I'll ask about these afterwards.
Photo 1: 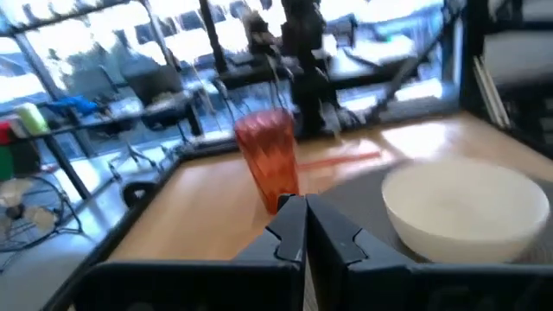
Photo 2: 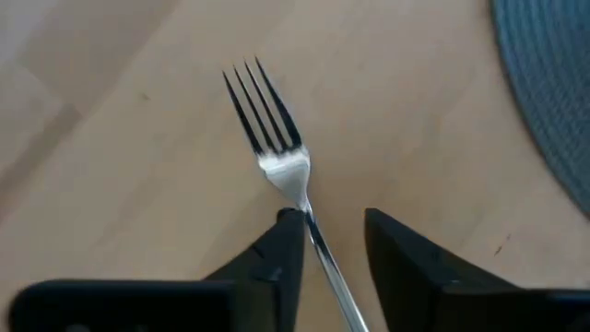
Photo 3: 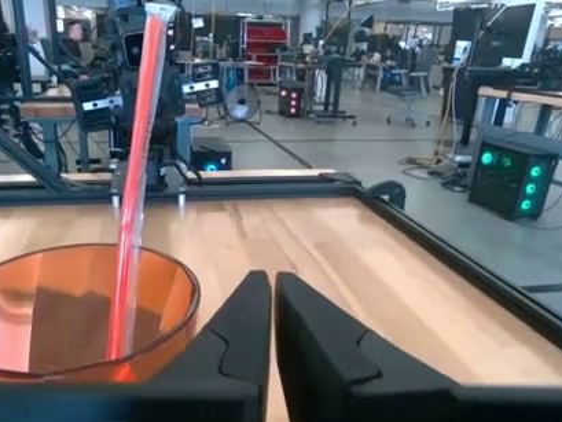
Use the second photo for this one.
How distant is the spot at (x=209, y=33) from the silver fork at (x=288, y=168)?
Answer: Somewhere around 8.5 centimetres.
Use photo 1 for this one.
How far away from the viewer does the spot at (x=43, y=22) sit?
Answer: Close to 304.8 centimetres.
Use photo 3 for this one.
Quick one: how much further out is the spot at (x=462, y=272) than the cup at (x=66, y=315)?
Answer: 38.5 centimetres behind.
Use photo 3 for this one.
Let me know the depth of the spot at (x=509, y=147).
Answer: 311.7 centimetres or so.
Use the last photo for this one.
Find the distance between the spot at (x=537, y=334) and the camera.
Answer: It's about 43.5 centimetres away.
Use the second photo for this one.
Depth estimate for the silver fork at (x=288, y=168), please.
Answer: Roughly 14.8 centimetres.
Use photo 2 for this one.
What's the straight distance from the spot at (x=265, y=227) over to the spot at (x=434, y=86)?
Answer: About 12.2 centimetres, straight-line.
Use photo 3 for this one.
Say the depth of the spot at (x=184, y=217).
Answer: The camera is 65.7 centimetres from the spot at (x=184, y=217).
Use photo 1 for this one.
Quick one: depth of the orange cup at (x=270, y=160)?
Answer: I'd estimate 43.2 centimetres.
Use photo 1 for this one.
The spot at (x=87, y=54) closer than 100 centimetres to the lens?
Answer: No.
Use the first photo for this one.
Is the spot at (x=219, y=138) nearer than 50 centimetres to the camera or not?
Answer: No.
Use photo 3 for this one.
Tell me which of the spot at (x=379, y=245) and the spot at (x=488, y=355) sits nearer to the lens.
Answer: The spot at (x=488, y=355) is the nearer one.
